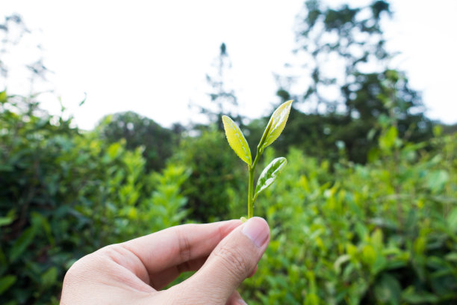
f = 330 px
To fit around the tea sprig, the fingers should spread 3 centimeters.
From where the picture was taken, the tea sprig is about 18 centimeters away.
